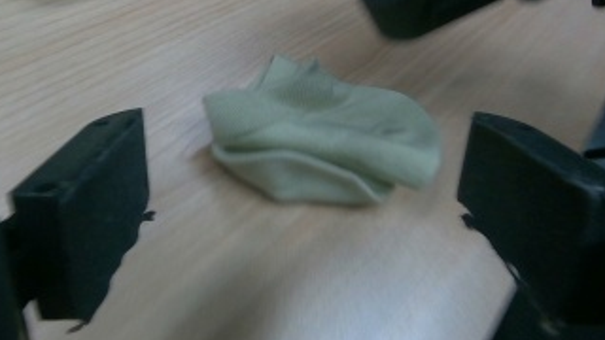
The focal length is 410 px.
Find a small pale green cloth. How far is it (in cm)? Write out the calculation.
Pixel: (326, 136)
Opposite edges: (209, 124), (439, 139)
Size in pixels = √((439 − 209)² + (139 − 124)²) = 230 px
Real size ≈ 9.6 cm
Distance from the camera = focal length × real size / size in pixels = 410 × 9.6 / 230 = 17.1 cm
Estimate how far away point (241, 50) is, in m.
0.204
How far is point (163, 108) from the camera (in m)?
0.173
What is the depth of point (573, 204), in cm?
6.5
